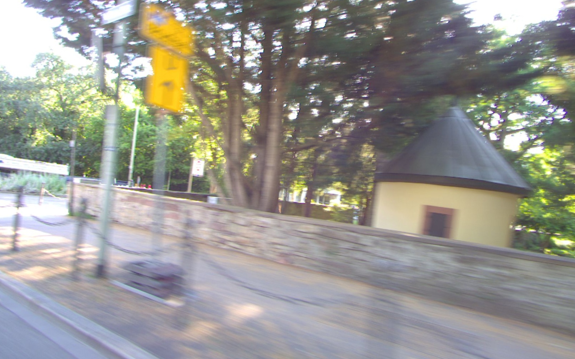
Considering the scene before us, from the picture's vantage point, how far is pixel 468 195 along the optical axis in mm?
9023

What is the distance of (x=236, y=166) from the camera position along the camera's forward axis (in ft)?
27.9

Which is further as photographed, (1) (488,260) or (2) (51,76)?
(2) (51,76)

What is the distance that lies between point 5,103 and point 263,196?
3102 cm

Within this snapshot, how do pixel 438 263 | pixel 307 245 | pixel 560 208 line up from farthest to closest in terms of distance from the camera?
pixel 560 208, pixel 307 245, pixel 438 263

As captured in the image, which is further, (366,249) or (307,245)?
(307,245)

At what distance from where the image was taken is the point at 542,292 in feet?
14.7

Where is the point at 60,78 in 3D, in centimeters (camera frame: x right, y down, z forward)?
(-2039, -873, 3212)

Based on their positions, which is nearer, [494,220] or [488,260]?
[488,260]

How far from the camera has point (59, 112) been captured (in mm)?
32211

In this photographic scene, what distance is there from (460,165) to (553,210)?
10678mm

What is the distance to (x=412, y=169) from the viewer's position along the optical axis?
31.2 feet

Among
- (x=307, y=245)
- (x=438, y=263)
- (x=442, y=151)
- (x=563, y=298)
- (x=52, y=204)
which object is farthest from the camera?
(x=52, y=204)

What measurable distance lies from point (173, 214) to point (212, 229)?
1.40 metres

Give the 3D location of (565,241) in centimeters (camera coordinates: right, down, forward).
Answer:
(3159, 682, 3970)

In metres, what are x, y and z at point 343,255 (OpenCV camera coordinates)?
(0.97, 1.27, 6.07)

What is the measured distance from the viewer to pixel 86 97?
35557 millimetres

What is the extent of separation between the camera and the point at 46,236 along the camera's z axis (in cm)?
721

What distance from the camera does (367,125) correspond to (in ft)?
27.7

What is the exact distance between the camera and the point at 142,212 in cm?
940

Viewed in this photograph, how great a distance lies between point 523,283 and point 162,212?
7691 millimetres

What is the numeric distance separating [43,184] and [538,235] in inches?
1728

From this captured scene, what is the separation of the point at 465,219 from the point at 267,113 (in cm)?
569
